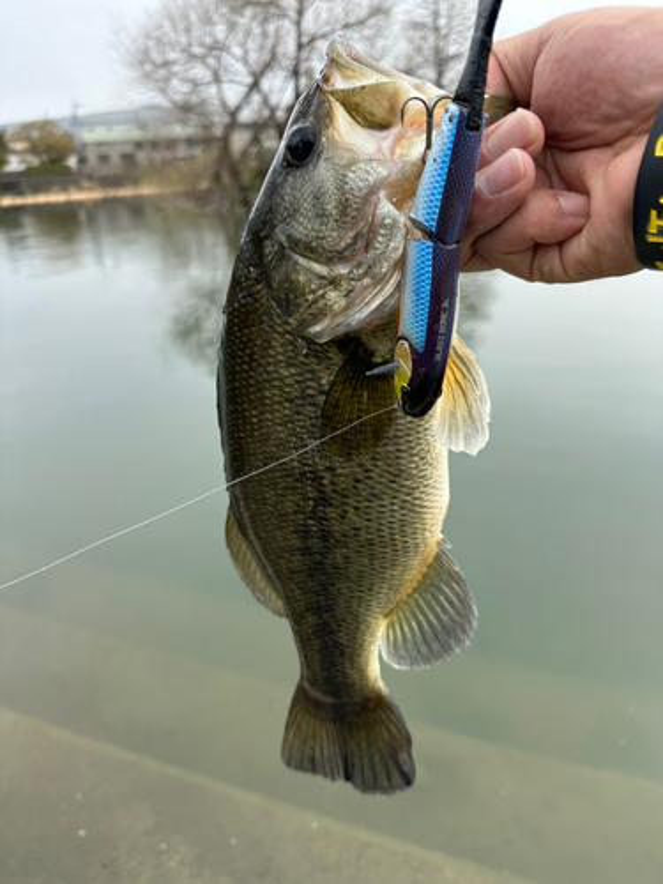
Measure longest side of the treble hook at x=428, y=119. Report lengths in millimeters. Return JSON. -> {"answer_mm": 27}
